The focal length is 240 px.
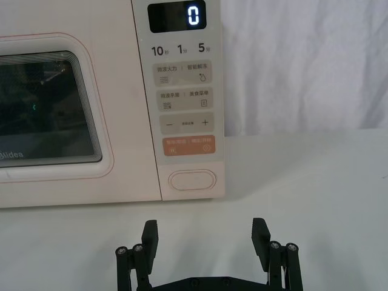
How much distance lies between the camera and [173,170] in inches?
11.27

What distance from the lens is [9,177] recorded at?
29.5 centimetres

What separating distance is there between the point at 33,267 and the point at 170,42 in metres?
0.264

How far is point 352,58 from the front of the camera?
0.512m

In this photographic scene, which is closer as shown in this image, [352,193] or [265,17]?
[352,193]

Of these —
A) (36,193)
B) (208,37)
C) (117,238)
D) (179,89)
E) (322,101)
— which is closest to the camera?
(208,37)

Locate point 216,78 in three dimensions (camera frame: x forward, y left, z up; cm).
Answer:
(24.1, -2.3, 6.9)

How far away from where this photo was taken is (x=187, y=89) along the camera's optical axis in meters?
0.246

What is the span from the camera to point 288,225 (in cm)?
27.4

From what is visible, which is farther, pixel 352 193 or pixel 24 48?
pixel 352 193

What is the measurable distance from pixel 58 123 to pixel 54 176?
0.232 feet

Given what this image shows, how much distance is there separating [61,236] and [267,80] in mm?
488

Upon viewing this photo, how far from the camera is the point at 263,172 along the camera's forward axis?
1.234ft

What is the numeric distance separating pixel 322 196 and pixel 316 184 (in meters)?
0.029

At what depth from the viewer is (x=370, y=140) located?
454 millimetres

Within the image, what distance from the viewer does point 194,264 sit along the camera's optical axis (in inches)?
9.22

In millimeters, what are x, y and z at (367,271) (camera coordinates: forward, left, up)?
(218, -160, -114)

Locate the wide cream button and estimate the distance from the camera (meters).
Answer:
[192, 181], 0.293 meters
